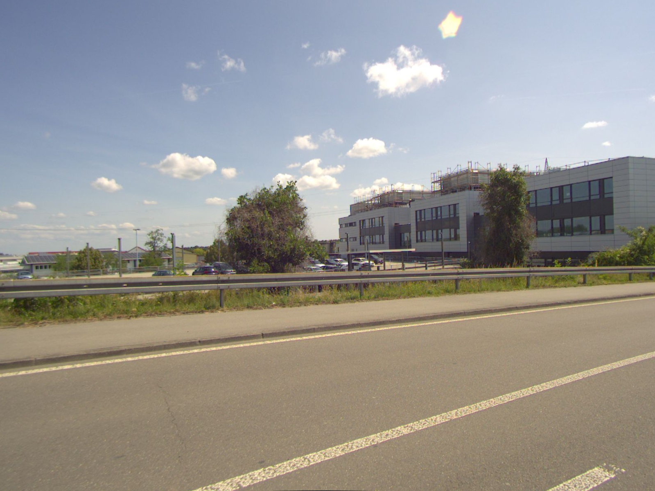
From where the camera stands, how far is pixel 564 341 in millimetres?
6488

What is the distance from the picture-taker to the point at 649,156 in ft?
161

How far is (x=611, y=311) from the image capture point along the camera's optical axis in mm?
9698

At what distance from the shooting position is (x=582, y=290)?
13.3 m

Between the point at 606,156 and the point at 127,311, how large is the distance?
56284 millimetres

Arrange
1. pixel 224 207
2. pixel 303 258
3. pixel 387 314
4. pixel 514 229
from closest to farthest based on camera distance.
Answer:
pixel 387 314 → pixel 224 207 → pixel 303 258 → pixel 514 229

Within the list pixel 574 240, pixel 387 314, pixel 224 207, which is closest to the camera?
pixel 387 314

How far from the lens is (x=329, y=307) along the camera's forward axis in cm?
902

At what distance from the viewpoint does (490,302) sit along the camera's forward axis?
1033 centimetres

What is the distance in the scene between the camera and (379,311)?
866cm

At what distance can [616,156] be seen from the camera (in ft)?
158

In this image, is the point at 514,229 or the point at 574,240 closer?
the point at 514,229

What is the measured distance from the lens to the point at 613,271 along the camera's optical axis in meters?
20.2

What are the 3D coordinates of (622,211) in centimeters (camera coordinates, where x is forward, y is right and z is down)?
(4775, 3462, -379)

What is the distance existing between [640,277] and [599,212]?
36.6m

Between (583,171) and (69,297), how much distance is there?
58.8 metres

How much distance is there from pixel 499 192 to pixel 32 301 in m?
18.5

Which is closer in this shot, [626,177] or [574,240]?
[626,177]

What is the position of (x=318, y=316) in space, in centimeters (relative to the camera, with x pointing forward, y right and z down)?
(799, -18, 136)

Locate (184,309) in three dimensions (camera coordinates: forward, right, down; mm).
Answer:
(8422, -3015, 1290)

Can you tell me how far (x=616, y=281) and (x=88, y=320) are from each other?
19.0 m

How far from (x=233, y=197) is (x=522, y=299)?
30.2 ft

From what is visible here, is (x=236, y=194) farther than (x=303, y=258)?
No
